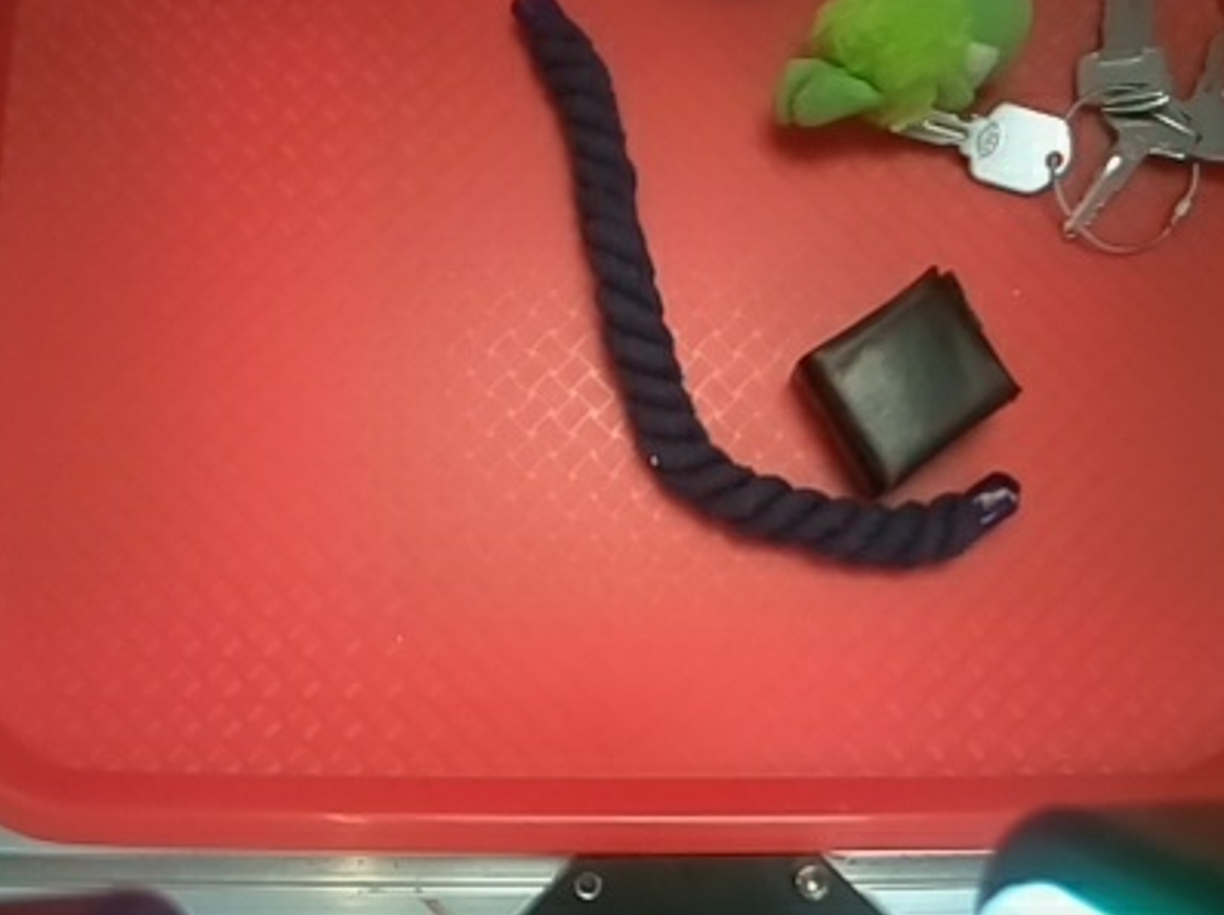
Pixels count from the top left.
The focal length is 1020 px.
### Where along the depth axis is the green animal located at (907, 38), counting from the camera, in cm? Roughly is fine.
around 26 cm

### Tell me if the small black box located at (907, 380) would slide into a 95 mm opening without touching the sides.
yes

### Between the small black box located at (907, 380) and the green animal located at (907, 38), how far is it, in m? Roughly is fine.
around 0.09 m

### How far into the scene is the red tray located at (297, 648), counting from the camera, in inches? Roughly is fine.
around 11 in

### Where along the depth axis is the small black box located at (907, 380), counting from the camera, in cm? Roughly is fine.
around 27 cm

